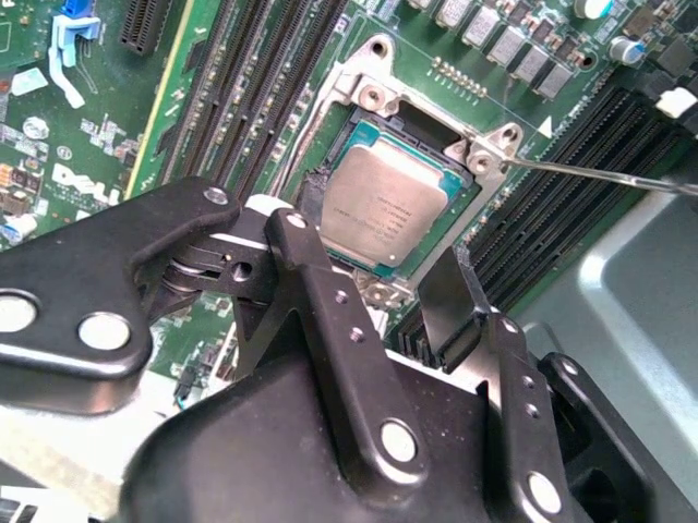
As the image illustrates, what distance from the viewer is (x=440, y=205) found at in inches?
6.40

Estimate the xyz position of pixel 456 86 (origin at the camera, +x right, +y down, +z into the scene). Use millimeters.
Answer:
(37, -59, 146)

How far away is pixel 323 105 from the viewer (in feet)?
0.486

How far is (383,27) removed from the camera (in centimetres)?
13.6

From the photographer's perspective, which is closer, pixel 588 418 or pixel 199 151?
pixel 588 418

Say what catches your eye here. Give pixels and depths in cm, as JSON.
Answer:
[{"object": "cpu", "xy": [384, 206], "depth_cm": 16.2}]

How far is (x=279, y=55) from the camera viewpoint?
138mm

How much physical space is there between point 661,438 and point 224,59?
18.1 centimetres

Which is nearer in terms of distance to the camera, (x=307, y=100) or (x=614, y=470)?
(x=614, y=470)

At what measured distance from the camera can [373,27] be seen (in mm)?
136

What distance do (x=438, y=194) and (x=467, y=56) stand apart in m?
0.047

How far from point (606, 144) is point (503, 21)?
0.195 ft

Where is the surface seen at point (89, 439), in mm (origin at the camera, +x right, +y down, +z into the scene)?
(-33, 23, 55)

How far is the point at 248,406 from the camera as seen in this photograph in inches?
2.43

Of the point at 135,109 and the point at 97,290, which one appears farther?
the point at 135,109

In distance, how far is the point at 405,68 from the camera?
143 millimetres

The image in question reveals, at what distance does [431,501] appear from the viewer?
6.3cm

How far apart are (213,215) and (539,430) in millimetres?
80
